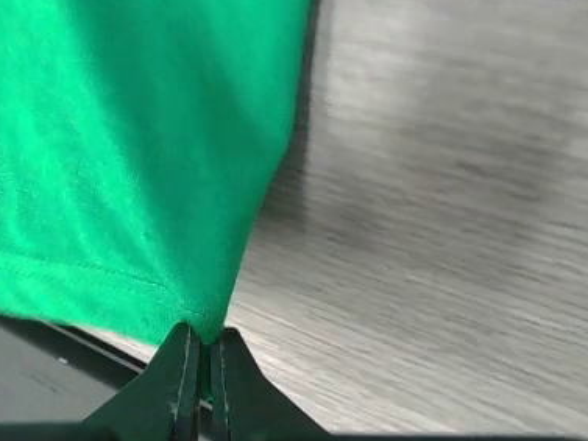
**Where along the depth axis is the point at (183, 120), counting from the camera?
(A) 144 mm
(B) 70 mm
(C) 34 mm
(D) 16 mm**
A

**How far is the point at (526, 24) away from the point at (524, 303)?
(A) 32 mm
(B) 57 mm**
B

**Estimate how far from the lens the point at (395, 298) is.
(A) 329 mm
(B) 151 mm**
B

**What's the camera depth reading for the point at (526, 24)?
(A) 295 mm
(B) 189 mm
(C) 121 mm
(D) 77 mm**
C

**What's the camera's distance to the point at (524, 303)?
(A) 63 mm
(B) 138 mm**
B

